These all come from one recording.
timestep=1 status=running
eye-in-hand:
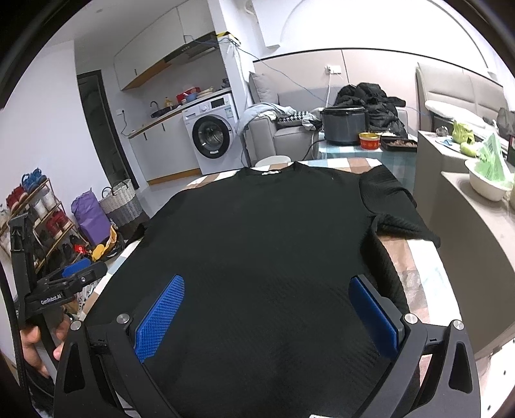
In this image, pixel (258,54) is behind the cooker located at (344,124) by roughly 0.87 m.
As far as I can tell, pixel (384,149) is 0.88 m from the camera.
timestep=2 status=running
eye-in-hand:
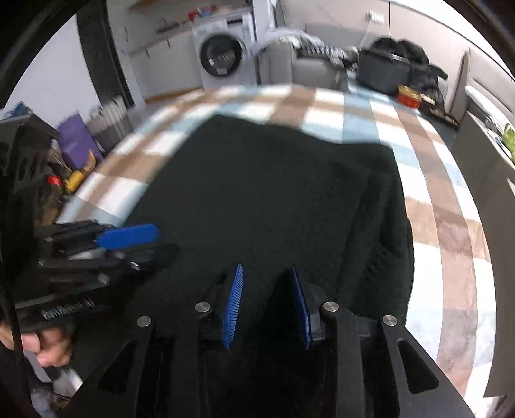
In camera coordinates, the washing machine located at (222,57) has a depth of 1.41 m.
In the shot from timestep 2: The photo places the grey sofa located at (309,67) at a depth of 1.12 m.
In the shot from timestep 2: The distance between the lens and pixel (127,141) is 0.34 m.
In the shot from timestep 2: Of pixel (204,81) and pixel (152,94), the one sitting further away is pixel (152,94).
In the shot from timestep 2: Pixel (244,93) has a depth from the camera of 0.40 m.
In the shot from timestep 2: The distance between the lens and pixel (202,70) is 1.54 m.
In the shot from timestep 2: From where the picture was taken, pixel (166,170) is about 0.23 m away.
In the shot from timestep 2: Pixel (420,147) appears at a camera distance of 0.25 m.
